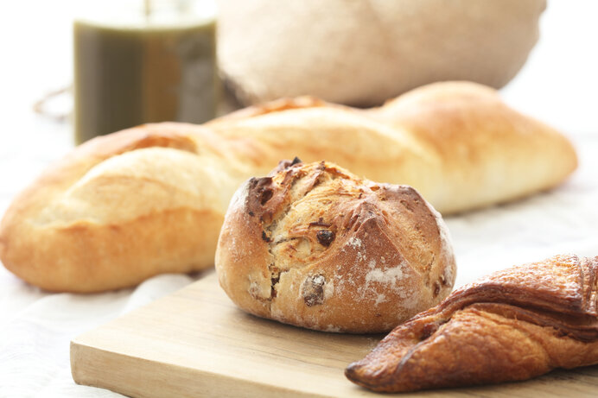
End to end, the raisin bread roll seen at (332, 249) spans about 9.0 cm.
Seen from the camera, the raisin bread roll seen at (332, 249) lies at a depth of 48.0 cm.
